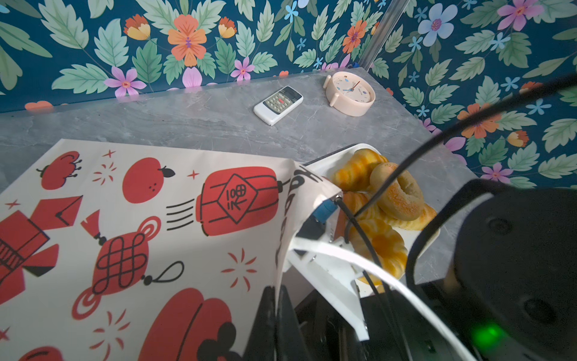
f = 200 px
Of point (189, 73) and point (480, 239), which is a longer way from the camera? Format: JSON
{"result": "point (189, 73)"}
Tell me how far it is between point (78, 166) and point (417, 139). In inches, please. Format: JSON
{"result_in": 27.3}
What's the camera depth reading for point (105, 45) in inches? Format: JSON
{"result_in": 12.8}
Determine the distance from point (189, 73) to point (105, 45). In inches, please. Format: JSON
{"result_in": 5.4}
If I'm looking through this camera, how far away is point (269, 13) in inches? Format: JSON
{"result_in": 16.9}
